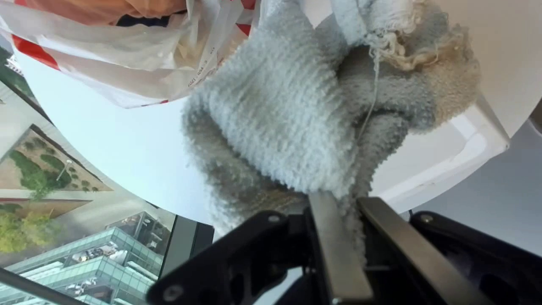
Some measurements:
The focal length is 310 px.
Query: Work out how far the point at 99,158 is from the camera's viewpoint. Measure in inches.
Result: The depth is 31.2 in.
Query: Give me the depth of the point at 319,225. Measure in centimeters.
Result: Approximately 10.9 cm.
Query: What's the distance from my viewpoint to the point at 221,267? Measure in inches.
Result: Depth: 3.6 in.
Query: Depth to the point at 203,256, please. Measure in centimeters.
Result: It's about 9.6 cm away.
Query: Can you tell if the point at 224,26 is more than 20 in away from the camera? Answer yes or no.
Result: No.
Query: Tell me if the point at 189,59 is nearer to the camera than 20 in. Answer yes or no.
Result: Yes.
